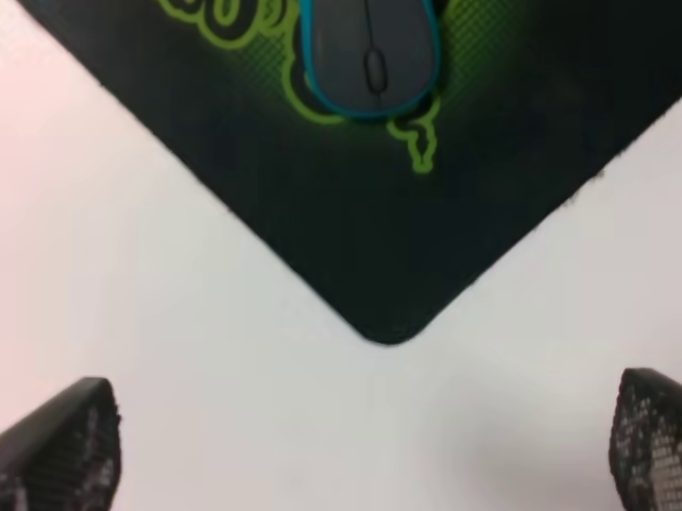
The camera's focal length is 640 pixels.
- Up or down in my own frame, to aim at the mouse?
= up
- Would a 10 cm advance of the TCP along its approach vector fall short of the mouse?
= yes
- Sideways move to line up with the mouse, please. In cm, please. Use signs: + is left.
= -0.9
